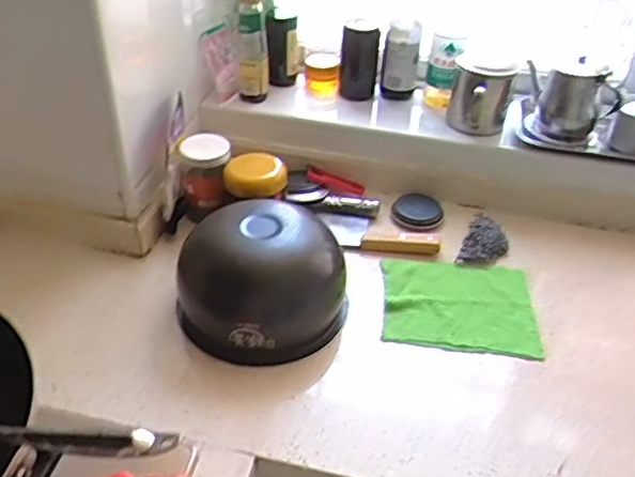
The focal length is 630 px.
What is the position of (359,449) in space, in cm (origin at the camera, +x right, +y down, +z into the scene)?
(4.6, 23.0, 68.4)

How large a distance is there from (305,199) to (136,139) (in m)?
0.288

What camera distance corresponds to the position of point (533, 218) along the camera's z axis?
1.024 meters

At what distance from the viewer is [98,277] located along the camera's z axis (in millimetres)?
887

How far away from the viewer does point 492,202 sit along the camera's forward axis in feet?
3.355

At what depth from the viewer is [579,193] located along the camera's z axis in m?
0.995

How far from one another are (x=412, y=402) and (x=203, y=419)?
239mm

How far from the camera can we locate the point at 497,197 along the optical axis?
1018 mm

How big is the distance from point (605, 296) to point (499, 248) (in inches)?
6.39

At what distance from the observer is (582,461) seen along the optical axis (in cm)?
68.4

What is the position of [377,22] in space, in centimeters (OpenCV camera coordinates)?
(11.8, -42.2, 123.3)

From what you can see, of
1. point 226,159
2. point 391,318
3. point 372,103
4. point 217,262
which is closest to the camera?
point 217,262

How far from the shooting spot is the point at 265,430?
69.5 cm

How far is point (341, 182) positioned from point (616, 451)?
1.859ft

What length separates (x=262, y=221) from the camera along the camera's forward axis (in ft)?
2.535

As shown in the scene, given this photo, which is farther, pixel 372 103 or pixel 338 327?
pixel 372 103

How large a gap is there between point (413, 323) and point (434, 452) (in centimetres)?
18.4

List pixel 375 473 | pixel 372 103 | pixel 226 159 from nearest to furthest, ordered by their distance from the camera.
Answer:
1. pixel 375 473
2. pixel 226 159
3. pixel 372 103

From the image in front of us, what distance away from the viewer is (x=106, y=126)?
32.81 inches

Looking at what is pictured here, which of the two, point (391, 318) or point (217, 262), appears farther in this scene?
point (391, 318)

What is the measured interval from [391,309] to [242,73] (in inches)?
18.58

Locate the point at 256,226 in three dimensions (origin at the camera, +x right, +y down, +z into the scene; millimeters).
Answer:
(-75, -15, 763)

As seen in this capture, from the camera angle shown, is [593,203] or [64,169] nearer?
[64,169]
